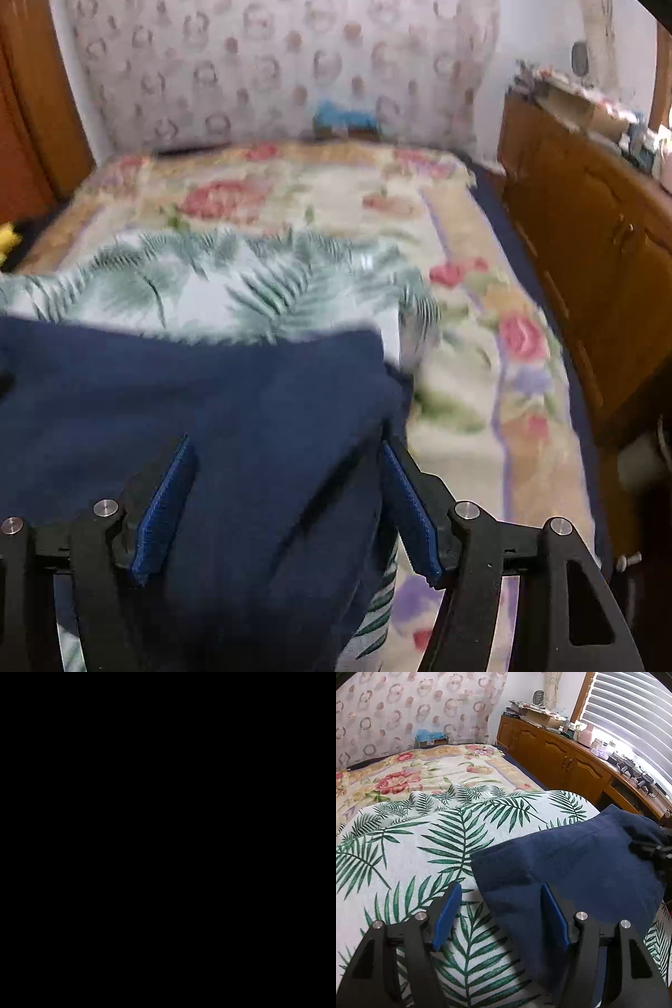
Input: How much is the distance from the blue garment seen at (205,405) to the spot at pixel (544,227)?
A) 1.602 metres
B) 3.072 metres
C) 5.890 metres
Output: A
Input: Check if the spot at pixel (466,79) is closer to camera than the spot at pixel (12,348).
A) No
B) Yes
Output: A
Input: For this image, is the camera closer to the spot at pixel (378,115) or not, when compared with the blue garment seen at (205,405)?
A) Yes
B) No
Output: B
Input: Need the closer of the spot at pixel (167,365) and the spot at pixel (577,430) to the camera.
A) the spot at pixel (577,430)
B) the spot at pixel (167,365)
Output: B
